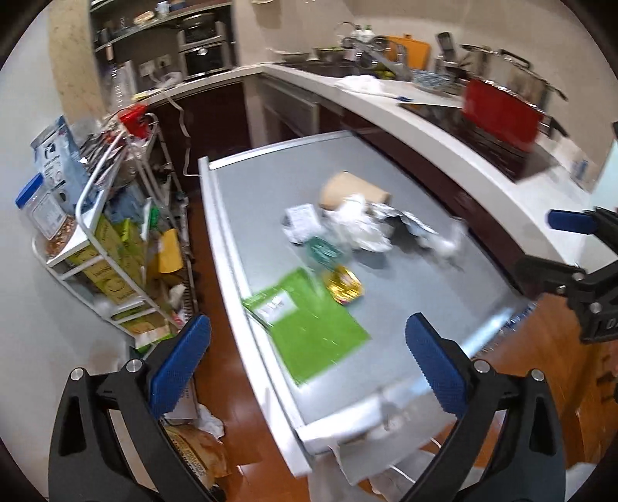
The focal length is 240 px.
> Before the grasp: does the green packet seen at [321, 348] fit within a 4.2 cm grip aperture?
No
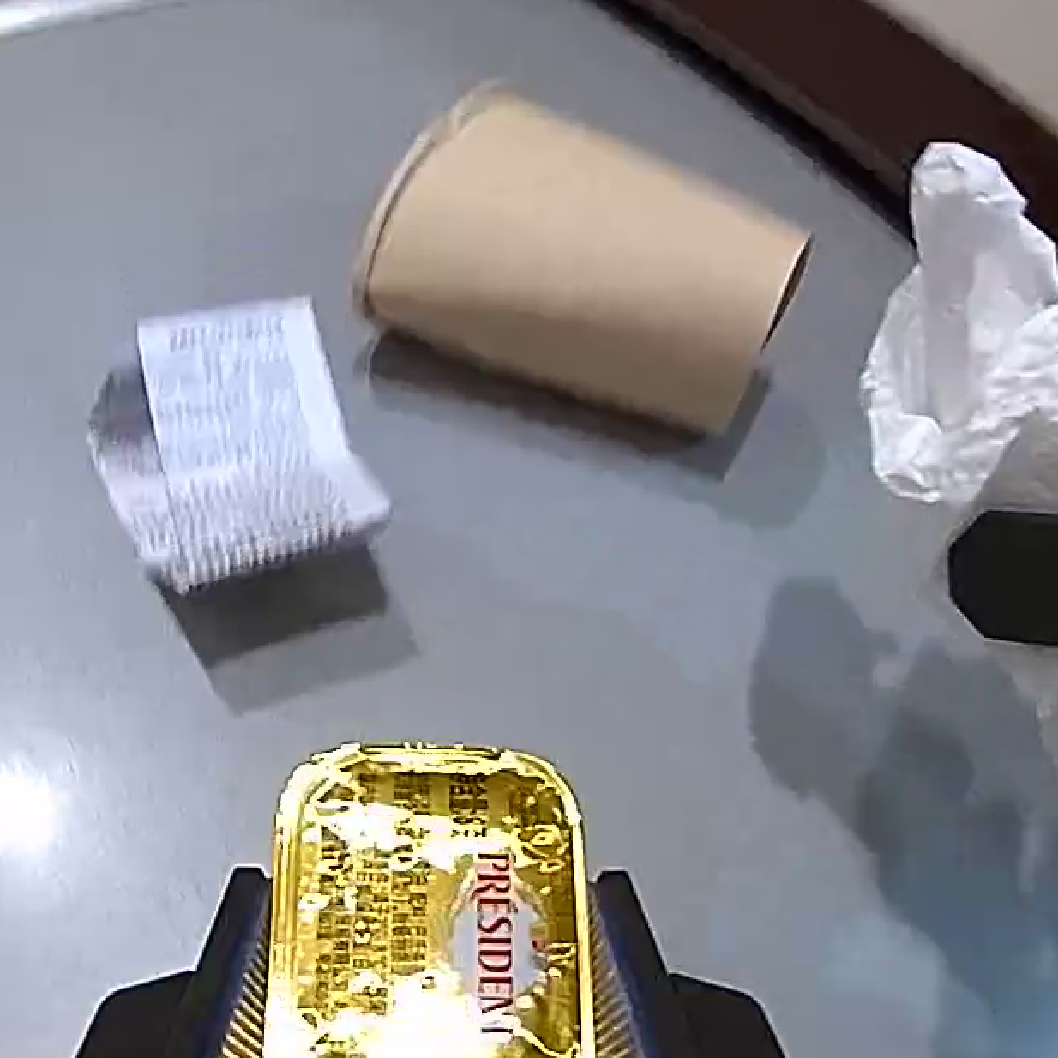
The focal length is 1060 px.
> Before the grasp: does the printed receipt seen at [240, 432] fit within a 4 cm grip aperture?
No
